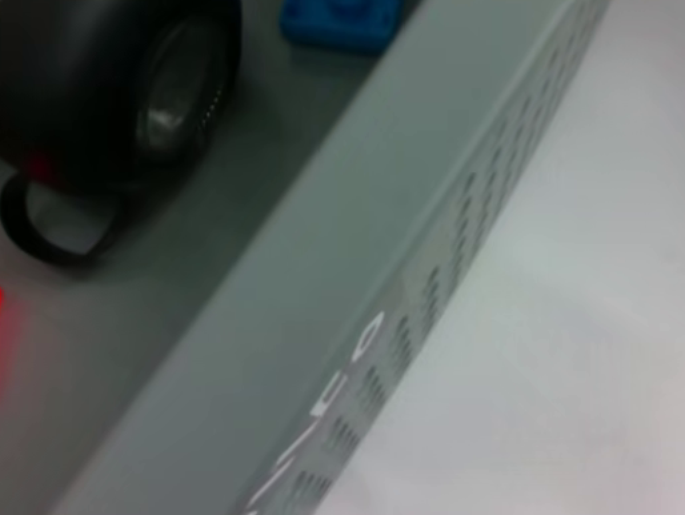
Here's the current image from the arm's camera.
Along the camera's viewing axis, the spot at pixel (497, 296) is 21.5 cm out.
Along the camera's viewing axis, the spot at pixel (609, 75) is 22.9 cm out.
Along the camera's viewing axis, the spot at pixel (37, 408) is 21.8 cm out.
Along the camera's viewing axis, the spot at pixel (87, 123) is 17.7 cm out.
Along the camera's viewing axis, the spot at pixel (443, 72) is 6.3 cm out.
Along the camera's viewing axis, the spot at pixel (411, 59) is 6.4 cm out.
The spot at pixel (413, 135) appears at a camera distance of 6.2 cm.
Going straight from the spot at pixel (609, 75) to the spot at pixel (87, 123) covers 14.2 cm.
